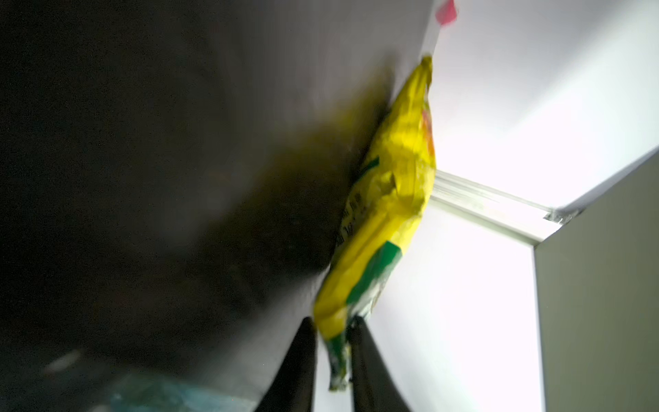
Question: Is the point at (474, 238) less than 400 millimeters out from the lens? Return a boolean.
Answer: false

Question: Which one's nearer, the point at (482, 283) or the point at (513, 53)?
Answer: point at (513, 53)

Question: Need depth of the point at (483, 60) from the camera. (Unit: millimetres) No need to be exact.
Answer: 319

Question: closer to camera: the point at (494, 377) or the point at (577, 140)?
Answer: point at (577, 140)

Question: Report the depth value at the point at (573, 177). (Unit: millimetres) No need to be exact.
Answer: 402

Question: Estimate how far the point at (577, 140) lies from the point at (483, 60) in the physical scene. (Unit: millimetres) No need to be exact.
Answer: 192

